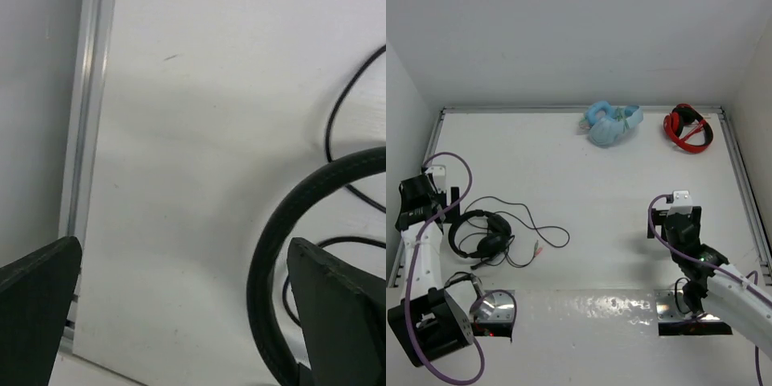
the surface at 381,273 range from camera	23 cm
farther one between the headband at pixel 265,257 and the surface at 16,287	the headband at pixel 265,257
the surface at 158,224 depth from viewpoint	28 cm
